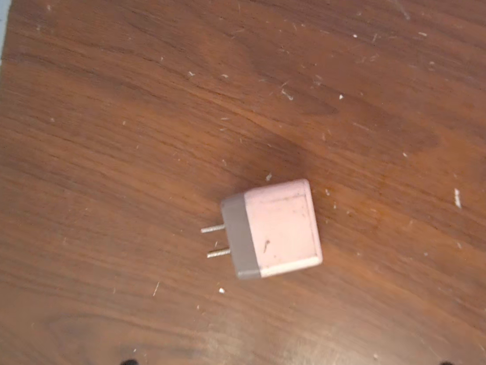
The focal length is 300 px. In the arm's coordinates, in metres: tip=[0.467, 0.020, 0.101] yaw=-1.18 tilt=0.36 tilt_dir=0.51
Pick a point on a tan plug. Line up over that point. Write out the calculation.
Tan plug: pixel (275, 230)
Where the gripper would land: (289, 268)
Error right in the image ≈ -0.007 m
Error up in the image ≈ 0.028 m
Image right, in the arm's axes = (cos(yaw), sin(yaw)) = (cos(-1.18), sin(-1.18)) = (0.381, -0.925)
Image up, in the arm's axes = (-sin(yaw), cos(yaw)) = (0.925, 0.381)
Move = error right · image right + error up · image up = -0.007 · (0.381, -0.925) + 0.028 · (0.925, 0.381) = (0.023, 0.017) m
Goal = tip + move = (0.467, 0.020) + (0.023, 0.017) = (0.490, 0.037) m
Distance to move = √(0.023² + 0.017²) = 0.029 m
Lined up before moving (within 0.02 m)? 0.029 ≥ 0.02, so no
